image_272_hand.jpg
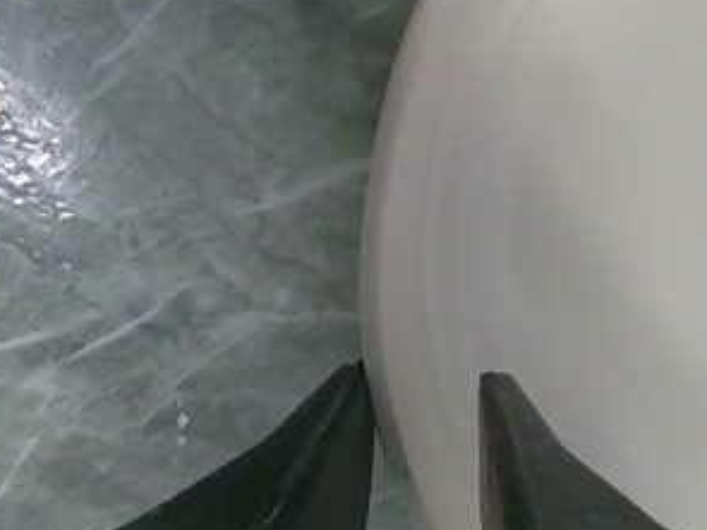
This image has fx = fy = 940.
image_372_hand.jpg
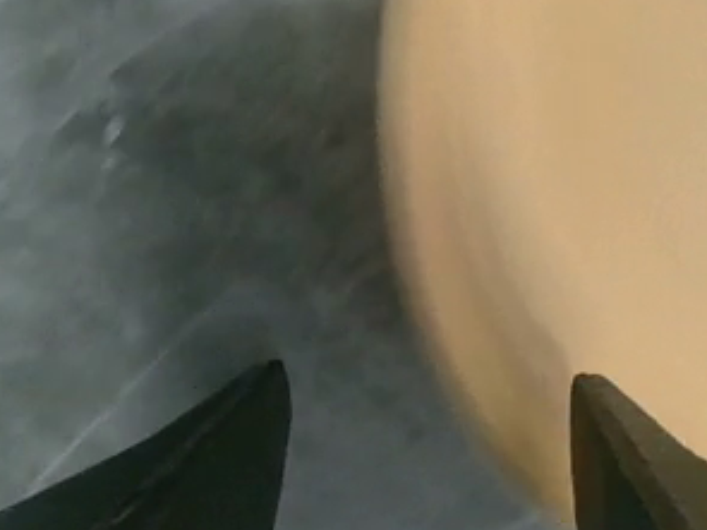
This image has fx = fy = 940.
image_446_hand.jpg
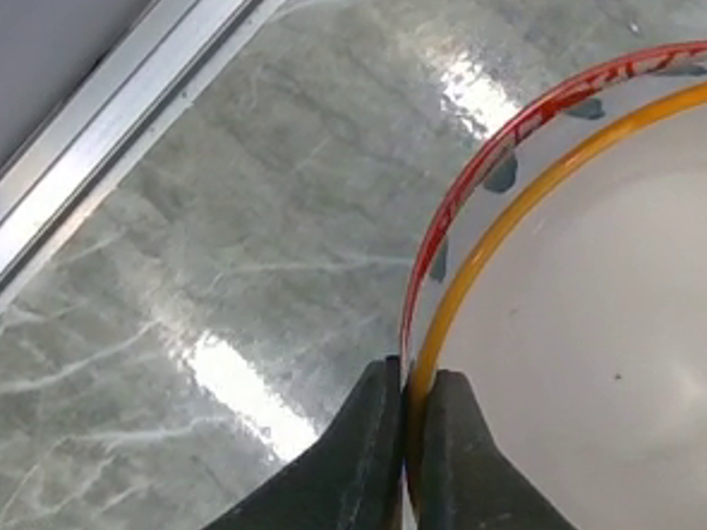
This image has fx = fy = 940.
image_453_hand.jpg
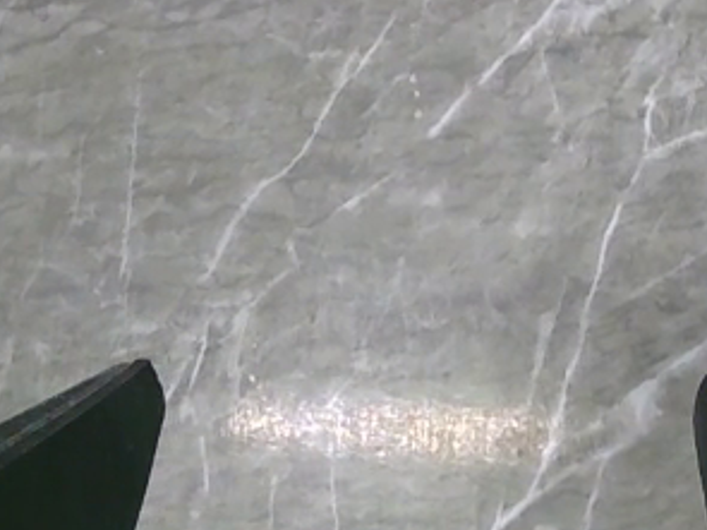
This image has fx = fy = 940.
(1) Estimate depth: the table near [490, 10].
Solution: 14.9 in
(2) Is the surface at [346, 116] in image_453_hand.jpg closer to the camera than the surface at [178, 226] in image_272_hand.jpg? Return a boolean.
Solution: false
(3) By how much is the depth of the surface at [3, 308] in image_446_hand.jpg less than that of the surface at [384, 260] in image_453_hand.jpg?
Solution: 4.3 in
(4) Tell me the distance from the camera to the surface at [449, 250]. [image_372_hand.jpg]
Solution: 5.6 in
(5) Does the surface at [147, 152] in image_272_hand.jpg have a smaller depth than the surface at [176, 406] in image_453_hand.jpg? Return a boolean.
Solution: true
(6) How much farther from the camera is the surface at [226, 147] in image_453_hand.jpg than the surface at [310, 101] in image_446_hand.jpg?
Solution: 6.0 in
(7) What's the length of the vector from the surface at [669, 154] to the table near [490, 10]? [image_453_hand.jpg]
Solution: 3.7 in
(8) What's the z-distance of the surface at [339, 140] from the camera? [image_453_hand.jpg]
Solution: 14.8 in
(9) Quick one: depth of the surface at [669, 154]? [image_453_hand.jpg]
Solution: 13.6 in
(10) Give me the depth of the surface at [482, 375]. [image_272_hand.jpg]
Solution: 6.6 in
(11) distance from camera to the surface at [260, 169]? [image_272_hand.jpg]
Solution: 6.7 in
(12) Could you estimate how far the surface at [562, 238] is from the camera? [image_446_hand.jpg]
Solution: 6.7 in
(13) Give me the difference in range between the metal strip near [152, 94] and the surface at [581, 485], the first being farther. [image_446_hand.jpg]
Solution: 2.5 in
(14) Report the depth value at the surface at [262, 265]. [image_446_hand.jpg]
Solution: 9.3 in
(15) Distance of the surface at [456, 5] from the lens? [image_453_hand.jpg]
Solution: 15.1 in
